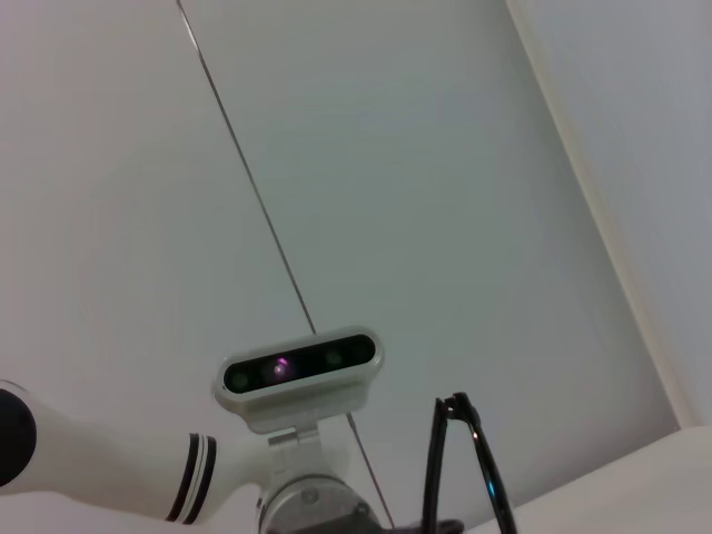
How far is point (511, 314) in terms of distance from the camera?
772 mm

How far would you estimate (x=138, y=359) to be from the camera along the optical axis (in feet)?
2.311

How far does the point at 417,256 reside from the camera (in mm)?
754

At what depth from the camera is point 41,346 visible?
69.0 centimetres

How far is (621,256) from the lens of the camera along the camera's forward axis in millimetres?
783

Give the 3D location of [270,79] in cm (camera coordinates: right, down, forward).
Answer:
(-10.0, -20.5, 73.0)

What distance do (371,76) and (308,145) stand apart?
105 mm

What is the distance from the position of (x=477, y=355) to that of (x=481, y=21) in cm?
38.1

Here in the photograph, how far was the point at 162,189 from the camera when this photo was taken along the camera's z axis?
0.711m

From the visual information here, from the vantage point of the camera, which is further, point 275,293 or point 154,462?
point 275,293

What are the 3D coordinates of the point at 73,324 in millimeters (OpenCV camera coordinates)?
(-297, 56, 696)

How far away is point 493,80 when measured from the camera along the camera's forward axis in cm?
77.6

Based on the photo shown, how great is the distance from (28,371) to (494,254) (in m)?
0.509

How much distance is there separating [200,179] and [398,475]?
387mm

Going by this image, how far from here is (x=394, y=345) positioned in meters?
0.748

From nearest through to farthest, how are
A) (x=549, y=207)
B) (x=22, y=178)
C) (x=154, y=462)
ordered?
(x=154, y=462), (x=22, y=178), (x=549, y=207)

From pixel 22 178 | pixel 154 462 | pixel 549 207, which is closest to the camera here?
pixel 154 462

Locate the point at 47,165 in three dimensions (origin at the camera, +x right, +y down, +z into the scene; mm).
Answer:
(-323, -106, 694)

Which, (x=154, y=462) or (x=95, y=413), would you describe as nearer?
(x=154, y=462)

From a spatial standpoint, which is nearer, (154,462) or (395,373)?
(154,462)

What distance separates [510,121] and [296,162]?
251 mm

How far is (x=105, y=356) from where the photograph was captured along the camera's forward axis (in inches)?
27.55

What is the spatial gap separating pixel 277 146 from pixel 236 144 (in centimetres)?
4.4
